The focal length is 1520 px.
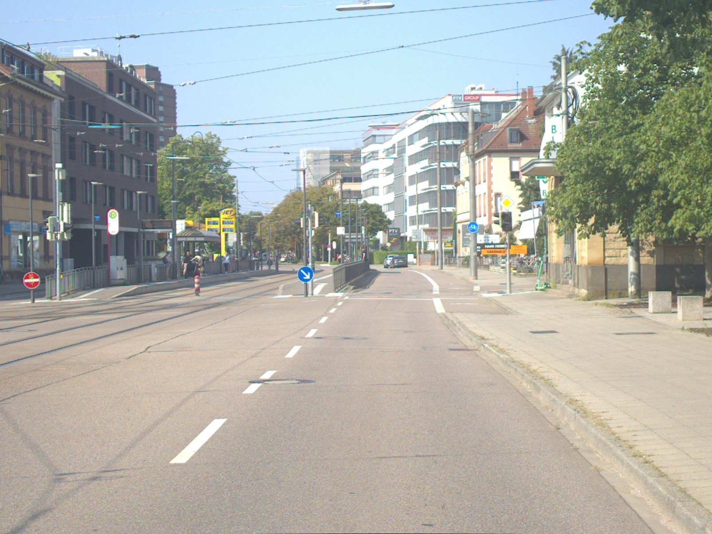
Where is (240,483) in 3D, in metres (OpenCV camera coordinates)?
(-0.75, 1.41, 10.00)

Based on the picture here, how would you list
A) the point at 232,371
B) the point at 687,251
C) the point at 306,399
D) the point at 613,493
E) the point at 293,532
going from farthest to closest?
the point at 687,251 > the point at 232,371 > the point at 306,399 > the point at 613,493 > the point at 293,532

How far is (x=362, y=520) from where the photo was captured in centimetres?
872

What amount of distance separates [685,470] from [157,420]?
228 inches

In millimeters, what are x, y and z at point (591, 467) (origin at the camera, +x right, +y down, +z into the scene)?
(1696, 1432, 10963)

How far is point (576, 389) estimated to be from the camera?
1599cm

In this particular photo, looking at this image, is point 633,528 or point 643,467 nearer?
point 633,528

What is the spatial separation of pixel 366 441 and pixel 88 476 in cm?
259

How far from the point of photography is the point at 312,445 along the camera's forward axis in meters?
12.0

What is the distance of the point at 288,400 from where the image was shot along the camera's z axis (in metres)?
15.7

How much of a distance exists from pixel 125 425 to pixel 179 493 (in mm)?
4126

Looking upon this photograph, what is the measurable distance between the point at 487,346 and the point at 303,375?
24.4 ft

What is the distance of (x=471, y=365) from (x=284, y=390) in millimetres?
5088

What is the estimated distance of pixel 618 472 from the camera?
35.2 feet

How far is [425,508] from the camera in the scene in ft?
29.9

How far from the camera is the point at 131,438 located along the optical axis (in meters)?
12.8

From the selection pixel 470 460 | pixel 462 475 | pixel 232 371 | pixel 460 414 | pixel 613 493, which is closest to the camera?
pixel 613 493

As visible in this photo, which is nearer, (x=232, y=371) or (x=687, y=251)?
(x=232, y=371)

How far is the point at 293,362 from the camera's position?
844 inches

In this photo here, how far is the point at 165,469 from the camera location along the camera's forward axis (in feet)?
35.2

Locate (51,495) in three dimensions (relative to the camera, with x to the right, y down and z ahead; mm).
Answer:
(-1952, 1450, 9805)

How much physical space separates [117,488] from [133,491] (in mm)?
277

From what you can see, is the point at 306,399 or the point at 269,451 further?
the point at 306,399
